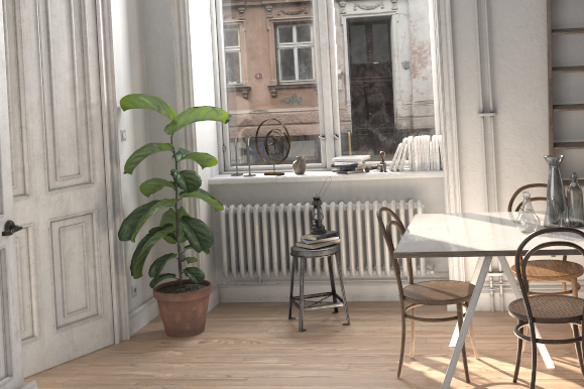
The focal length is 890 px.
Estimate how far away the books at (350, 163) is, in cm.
666.3
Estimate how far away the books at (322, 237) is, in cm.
614.8
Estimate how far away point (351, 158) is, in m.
6.66
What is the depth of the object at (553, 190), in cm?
513.1
